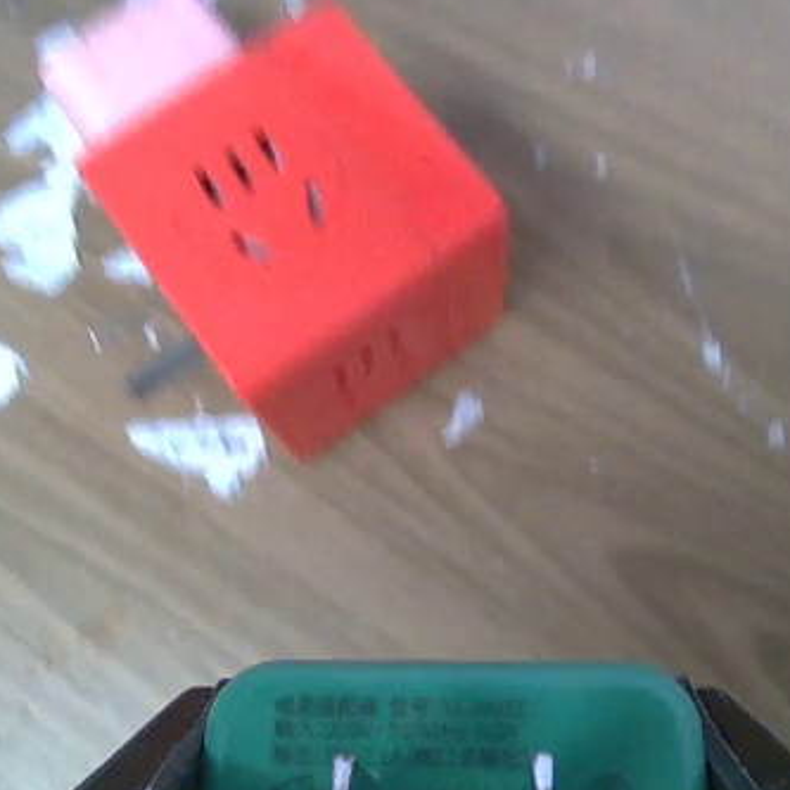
estimated width of the red socket block seen at [300, 209]: 58 millimetres
the red socket block seen at [300, 209] range from camera: 165 millimetres
